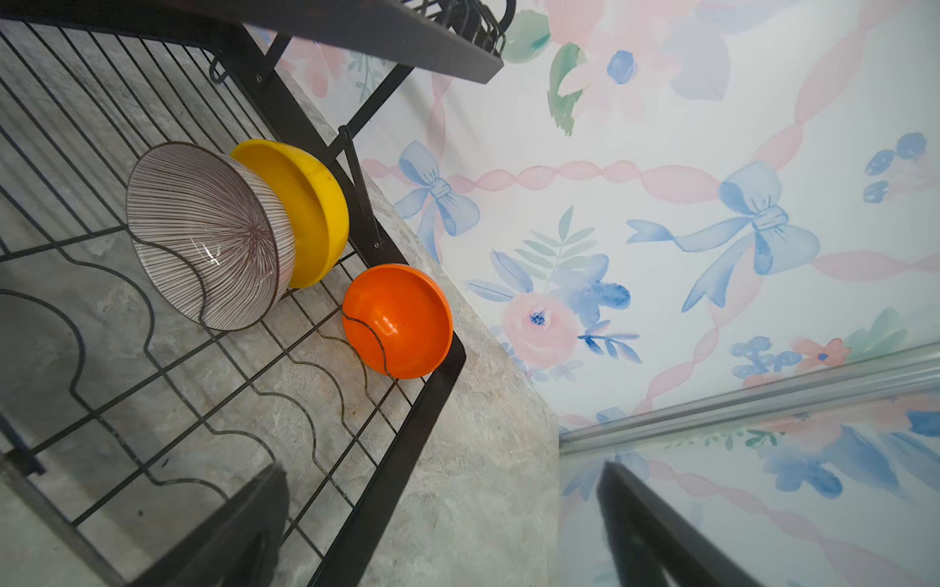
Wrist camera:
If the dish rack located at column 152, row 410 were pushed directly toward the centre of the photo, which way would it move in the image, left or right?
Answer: right
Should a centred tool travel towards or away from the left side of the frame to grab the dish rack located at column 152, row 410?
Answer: towards
